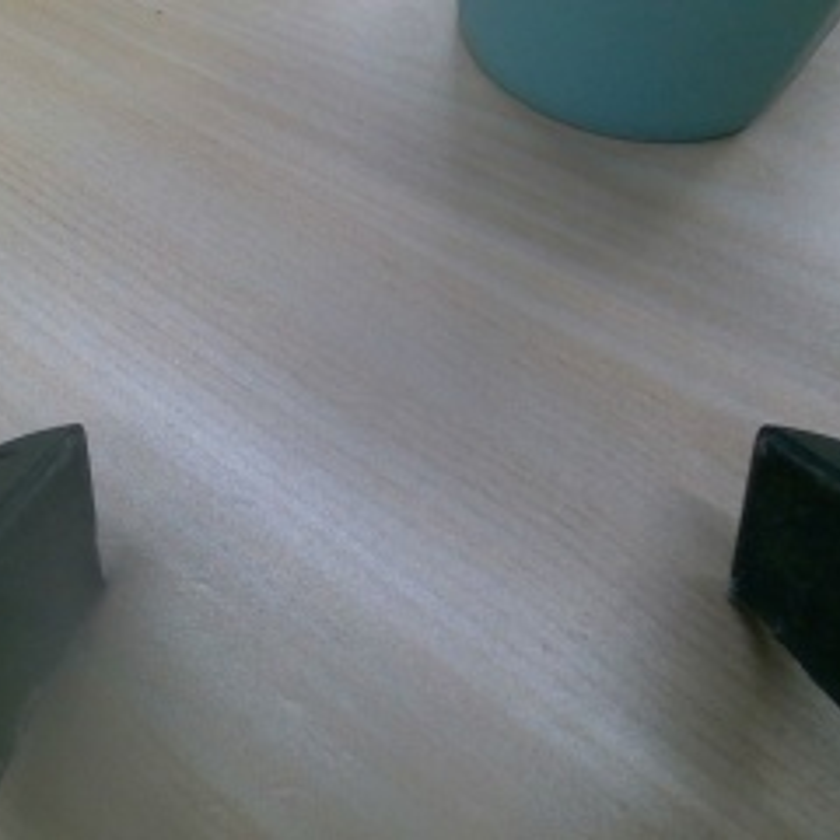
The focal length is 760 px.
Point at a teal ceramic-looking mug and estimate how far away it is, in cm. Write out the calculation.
Location: (642, 68)
Endpoints: (488, 70), (796, 70)
Apparent size = 796 - 488 = 308 px
True size: about 5.2 cm
Depth = focal length * true size / apparent size = 760 * 5.2 / 308 = 12.8 cm
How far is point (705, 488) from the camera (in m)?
0.107
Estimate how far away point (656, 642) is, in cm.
9.7
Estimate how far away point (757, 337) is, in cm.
11.9
